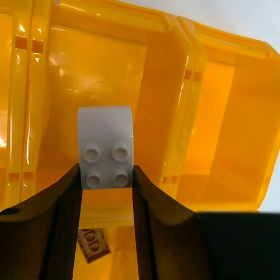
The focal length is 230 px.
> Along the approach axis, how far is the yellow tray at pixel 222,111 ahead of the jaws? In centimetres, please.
12.9
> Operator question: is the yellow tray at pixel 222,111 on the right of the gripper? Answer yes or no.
Yes.
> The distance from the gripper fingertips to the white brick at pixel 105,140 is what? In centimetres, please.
2.8
